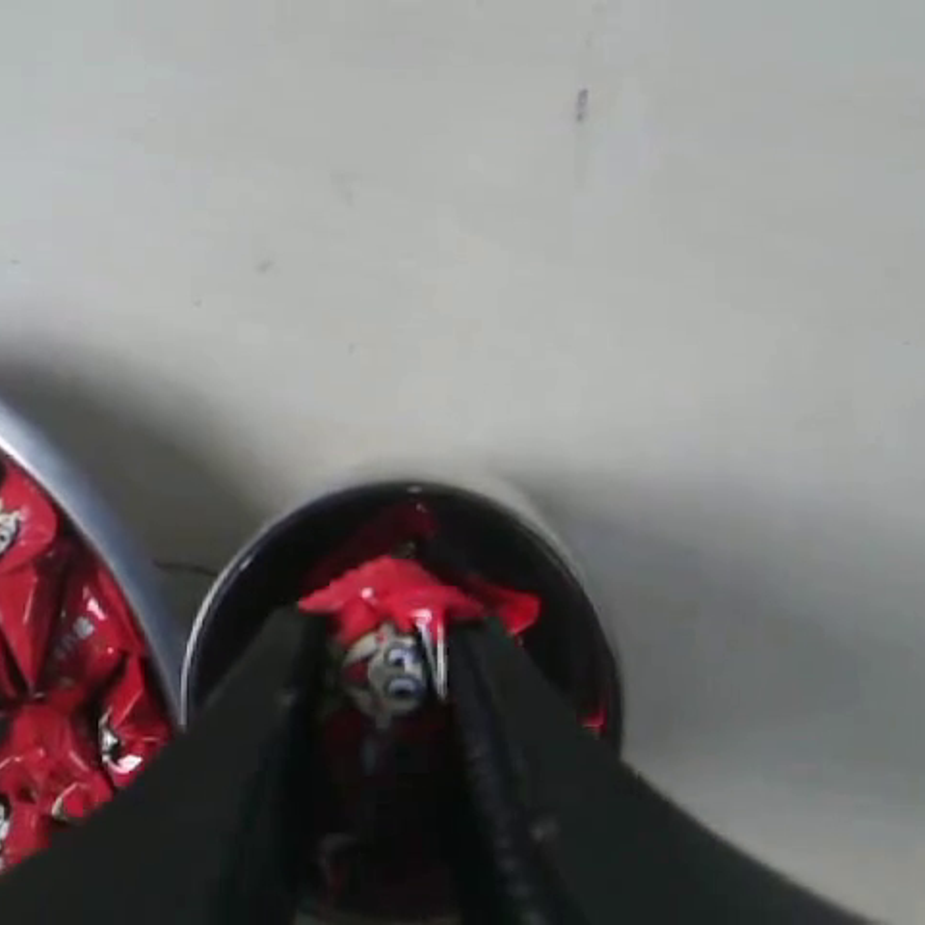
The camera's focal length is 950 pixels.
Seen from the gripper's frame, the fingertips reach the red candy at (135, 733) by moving 5.1 cm to the left, 5.8 cm down and 6.3 cm forward.
